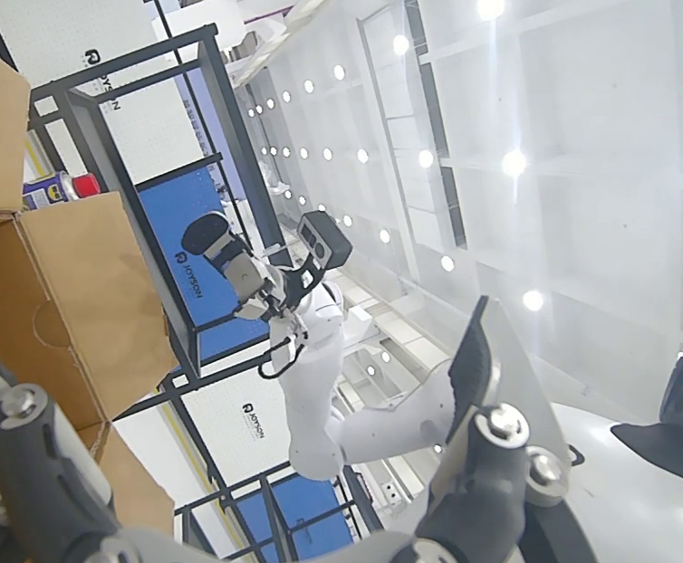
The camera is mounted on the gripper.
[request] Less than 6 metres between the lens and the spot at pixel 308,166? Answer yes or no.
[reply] no
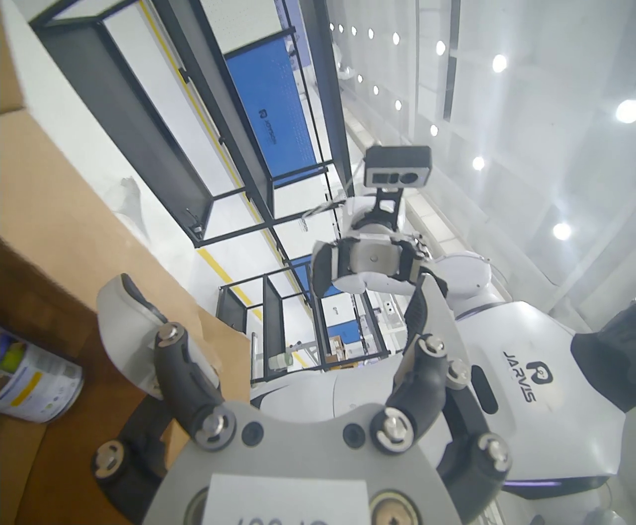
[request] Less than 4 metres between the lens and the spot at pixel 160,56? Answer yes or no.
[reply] yes
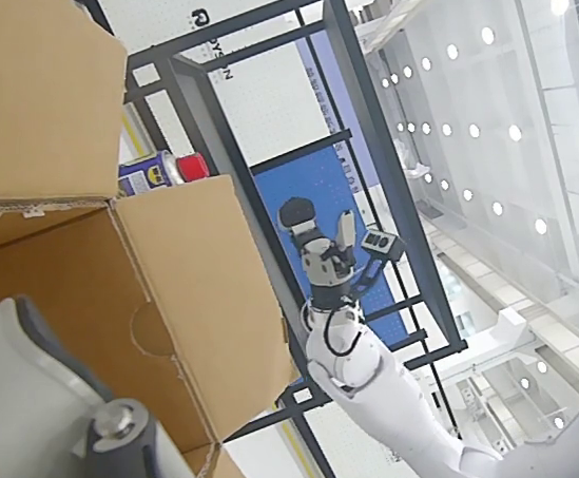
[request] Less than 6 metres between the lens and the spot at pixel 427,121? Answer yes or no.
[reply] no
